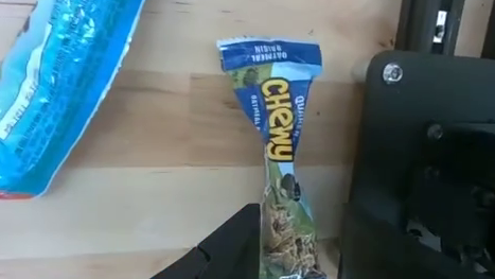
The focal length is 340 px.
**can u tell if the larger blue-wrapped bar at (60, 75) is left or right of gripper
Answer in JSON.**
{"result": "left"}

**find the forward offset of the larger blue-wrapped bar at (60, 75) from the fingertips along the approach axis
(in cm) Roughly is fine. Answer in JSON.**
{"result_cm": 3}

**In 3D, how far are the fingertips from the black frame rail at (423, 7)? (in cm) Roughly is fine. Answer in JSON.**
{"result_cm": 12}

